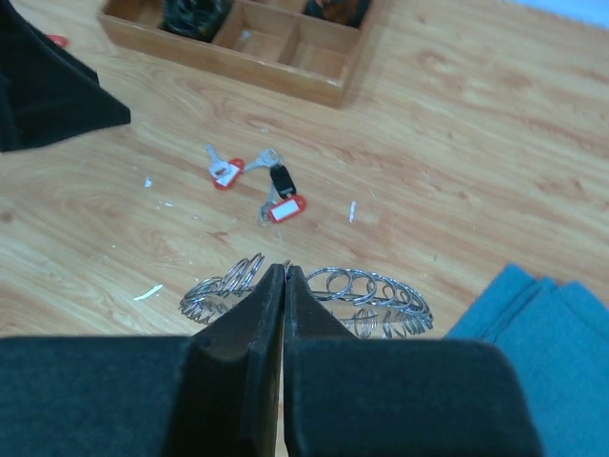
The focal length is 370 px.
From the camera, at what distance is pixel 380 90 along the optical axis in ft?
1.627

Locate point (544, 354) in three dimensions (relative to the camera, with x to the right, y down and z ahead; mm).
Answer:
(242, 128, 364)

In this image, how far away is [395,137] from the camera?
47.2cm

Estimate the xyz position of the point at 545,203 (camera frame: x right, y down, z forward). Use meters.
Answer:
(0.292, -0.027, 0.439)

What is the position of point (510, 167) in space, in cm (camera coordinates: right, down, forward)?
(25.9, -7.3, 45.5)

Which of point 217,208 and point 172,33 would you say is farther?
point 172,33

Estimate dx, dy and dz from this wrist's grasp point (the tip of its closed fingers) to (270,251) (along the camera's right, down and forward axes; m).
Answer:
(-0.029, 0.010, 0.275)

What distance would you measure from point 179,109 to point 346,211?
262mm

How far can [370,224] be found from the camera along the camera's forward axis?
43.3 cm

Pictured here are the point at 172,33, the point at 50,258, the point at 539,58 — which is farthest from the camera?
the point at 539,58

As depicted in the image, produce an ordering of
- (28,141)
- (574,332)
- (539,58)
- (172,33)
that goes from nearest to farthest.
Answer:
(28,141) → (574,332) → (172,33) → (539,58)

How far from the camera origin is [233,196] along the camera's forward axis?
448 mm

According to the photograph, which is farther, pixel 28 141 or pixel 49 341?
pixel 28 141

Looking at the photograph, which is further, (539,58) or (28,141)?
(539,58)

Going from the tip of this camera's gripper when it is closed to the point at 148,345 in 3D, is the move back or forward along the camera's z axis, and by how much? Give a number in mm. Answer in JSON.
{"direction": "back", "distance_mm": 116}

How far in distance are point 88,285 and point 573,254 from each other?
21.75 inches

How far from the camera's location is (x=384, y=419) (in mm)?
29

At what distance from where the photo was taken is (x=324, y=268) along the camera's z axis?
1.366 ft

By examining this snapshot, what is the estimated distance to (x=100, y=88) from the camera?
0.242m

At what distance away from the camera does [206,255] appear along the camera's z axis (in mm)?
424

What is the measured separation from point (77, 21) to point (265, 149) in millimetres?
364

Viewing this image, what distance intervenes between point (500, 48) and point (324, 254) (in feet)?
1.291

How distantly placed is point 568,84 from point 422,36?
20.6 cm

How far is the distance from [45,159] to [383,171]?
43.0cm

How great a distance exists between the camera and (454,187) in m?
0.448

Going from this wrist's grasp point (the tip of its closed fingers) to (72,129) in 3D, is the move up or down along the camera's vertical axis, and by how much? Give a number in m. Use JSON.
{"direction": "up", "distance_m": 0.083}

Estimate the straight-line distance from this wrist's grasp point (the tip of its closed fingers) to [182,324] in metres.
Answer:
0.292
